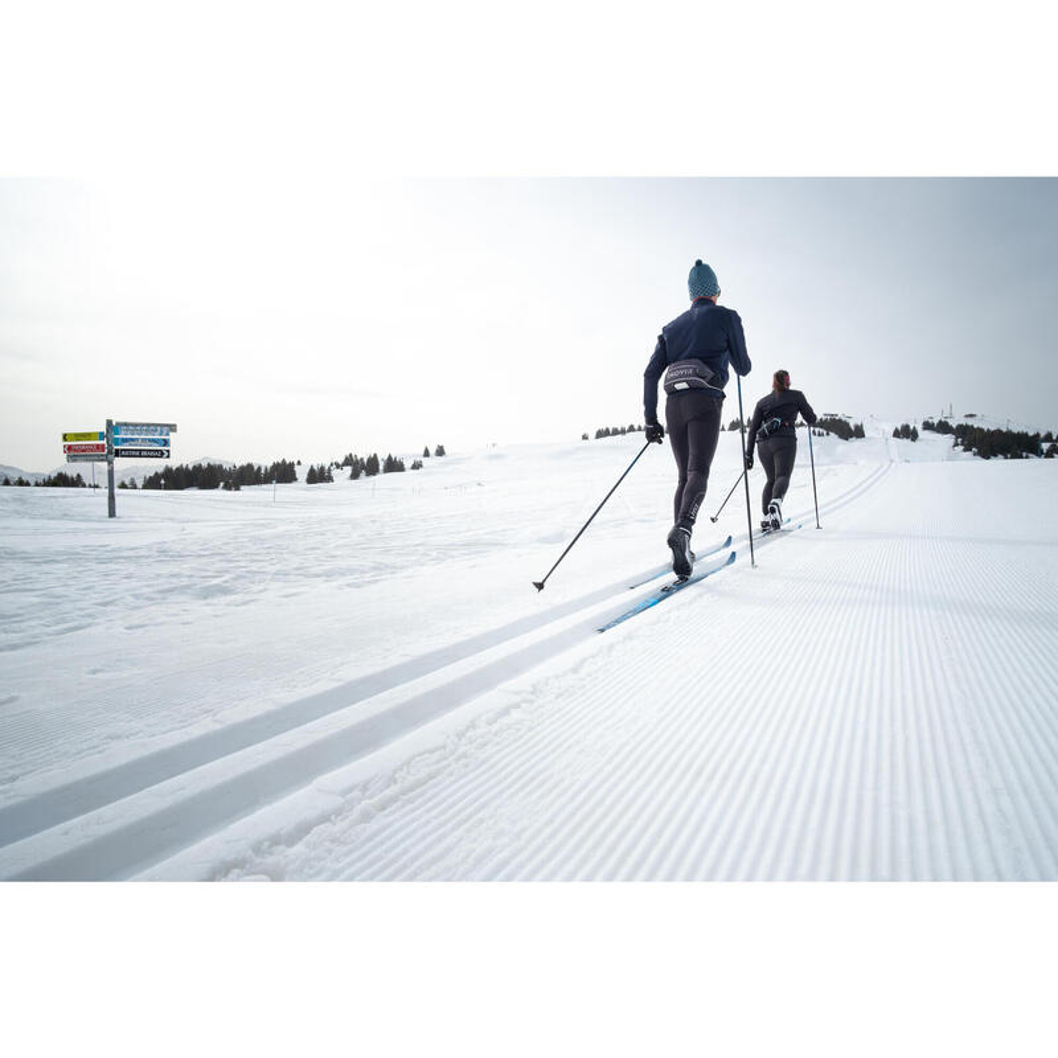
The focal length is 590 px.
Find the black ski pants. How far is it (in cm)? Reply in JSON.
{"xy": [692, 447], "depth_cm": 336.4}
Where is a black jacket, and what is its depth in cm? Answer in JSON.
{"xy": [697, 344], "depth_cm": 331.4}
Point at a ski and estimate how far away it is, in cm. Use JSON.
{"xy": [668, 593], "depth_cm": 290.0}
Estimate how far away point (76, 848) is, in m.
1.39
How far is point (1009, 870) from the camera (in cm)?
131.7
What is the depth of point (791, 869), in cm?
135.1
